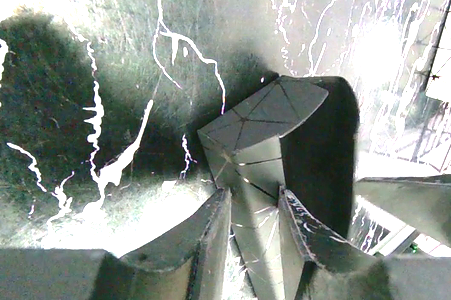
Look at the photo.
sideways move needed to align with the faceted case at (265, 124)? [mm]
Close to 5 millimeters right.
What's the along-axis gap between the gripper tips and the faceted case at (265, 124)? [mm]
That'd be 13 millimeters.
